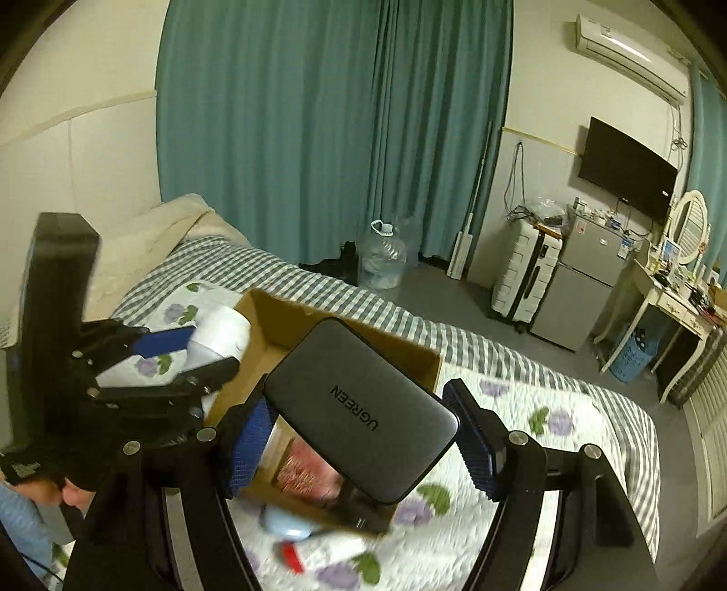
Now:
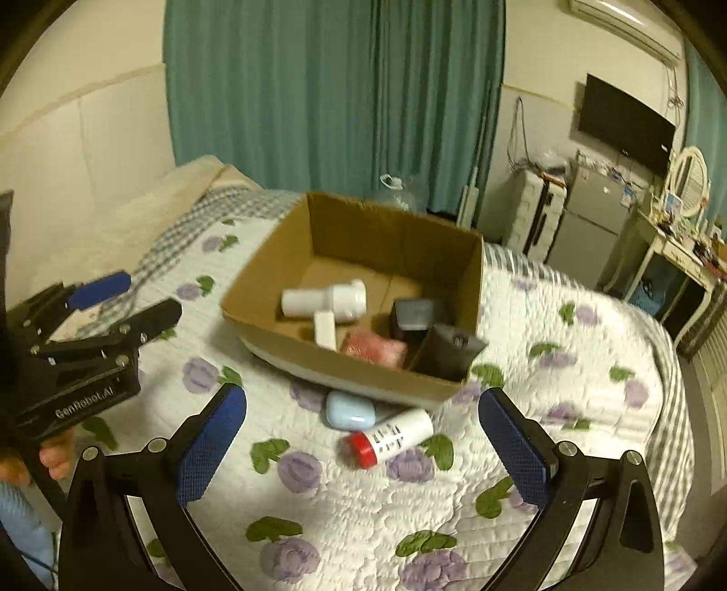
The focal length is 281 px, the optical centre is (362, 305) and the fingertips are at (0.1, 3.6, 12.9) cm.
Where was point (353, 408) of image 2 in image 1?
[289, 520]
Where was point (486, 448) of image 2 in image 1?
[414, 572]
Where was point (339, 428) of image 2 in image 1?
[275, 533]
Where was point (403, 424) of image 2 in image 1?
[334, 542]
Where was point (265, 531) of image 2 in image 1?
out of view
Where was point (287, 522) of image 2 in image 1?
out of view
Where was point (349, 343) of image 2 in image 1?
[290, 455]
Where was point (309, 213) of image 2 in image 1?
[257, 310]
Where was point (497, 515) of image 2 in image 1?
out of view
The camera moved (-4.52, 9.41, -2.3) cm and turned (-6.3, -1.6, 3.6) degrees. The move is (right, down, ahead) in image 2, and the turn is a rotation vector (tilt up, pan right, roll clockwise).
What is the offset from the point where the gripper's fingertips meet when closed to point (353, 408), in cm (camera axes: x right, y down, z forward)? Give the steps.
Match in image 1: (289, 520)
Lens distortion: too large to triangulate
Depth by eye: about 25.4 cm
Right of the camera: about -0.9 cm
Down from the camera: about 9.8 cm
Offset = (right, down, depth) - fingertips = (-0.9, 9.8, 25.4) - (0.1, 3.6, 12.9) = (-1.0, 6.2, 12.5) cm
Would closing now pinch that exact spot? no
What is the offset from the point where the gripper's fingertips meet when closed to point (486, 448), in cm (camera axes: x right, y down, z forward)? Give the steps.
Match in image 1: (414, 572)
Lens distortion: too large to triangulate
Depth by eye: about 21.9 cm
Right of the camera: about 11.6 cm
Down from the camera: about 13.4 cm
Offset = (right, down, depth) - fingertips = (11.6, 13.4, 21.9) - (0.1, 3.6, 12.9) = (11.5, 9.8, 9.0) cm
Would closing now pinch that exact spot? no
